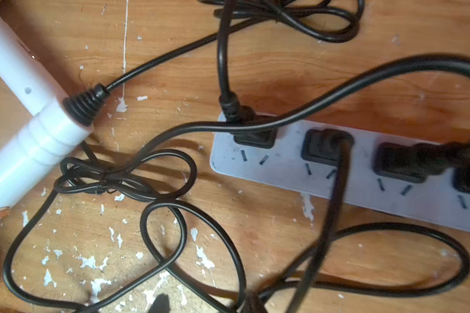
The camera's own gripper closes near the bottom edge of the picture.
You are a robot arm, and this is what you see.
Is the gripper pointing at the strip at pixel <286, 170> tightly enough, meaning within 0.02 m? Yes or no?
no

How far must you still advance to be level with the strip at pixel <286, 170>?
Around 78 mm forward.

